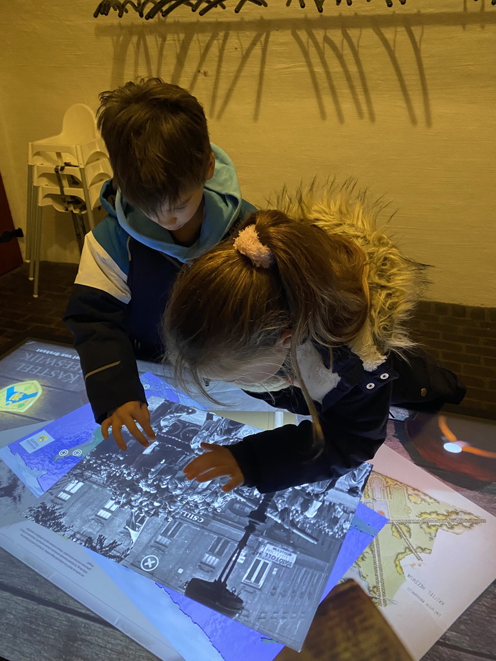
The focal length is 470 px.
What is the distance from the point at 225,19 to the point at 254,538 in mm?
1689

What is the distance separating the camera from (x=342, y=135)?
173 cm

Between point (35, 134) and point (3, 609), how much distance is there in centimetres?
201

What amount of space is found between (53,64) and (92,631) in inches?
80.3

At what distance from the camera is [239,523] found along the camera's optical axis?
712mm

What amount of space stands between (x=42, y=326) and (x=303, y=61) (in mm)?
1400

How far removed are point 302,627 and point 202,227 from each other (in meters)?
0.65

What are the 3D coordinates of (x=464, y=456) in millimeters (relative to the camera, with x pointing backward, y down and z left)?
(-811, 219, -376)

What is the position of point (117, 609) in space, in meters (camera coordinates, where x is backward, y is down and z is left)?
(-0.63, 0.37, 0.18)

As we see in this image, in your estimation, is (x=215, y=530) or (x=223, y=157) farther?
(x=223, y=157)

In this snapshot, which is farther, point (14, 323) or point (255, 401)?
point (14, 323)

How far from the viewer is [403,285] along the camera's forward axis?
60cm

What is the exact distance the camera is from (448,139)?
166 cm

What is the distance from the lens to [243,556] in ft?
2.21

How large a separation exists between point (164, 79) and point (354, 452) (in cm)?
167

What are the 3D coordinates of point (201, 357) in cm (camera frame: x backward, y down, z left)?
(-55, 3, 5)

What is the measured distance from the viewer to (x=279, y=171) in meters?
1.87

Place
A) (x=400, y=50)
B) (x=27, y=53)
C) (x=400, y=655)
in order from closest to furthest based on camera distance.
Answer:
(x=400, y=655)
(x=400, y=50)
(x=27, y=53)

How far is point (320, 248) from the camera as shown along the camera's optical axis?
0.53 meters

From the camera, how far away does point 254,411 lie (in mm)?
901

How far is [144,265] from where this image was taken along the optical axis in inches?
35.7

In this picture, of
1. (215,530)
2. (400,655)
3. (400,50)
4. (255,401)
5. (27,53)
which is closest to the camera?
(400,655)

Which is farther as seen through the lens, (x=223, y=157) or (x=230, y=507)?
(x=223, y=157)
